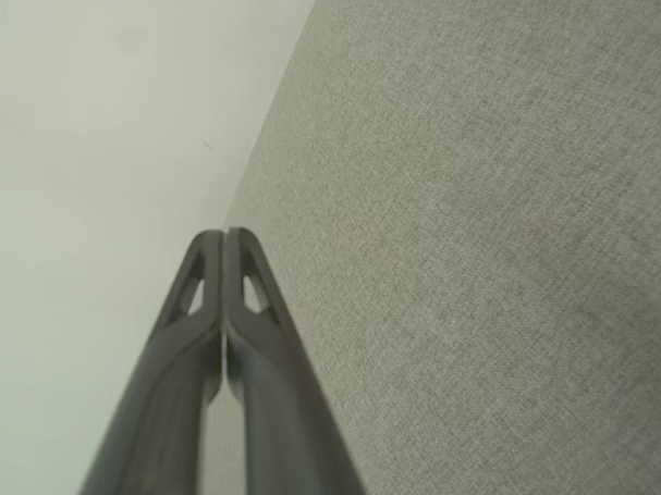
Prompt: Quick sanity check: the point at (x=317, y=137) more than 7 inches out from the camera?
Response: yes

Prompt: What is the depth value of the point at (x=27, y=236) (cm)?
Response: Somewhere near 52.3 centimeters.

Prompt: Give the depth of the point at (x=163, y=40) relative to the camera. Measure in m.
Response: 0.490 meters or so.

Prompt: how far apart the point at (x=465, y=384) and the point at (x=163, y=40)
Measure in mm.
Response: Around 437 millimeters, point to point.

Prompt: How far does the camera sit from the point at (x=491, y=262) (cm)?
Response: Around 19.4 centimeters.

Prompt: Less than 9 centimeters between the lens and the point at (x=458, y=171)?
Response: no

